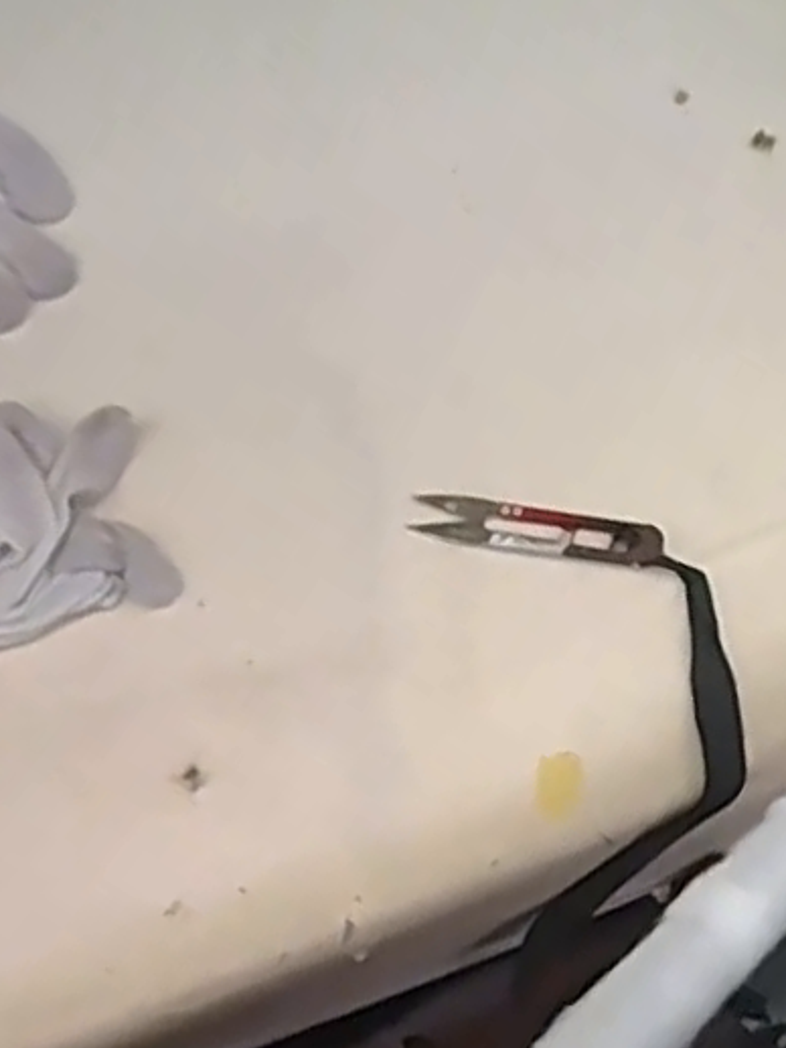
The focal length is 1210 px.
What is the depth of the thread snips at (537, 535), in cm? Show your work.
Edge pixels: (413, 522), (664, 560)
Real span ≈ 10.2 cm
Apparent span = √((664 - 413)² + (560 - 522)²) = 254 px
Depth = focal length · real span / apparent span = 1210 · 10.2 / 254 = 48.6 cm
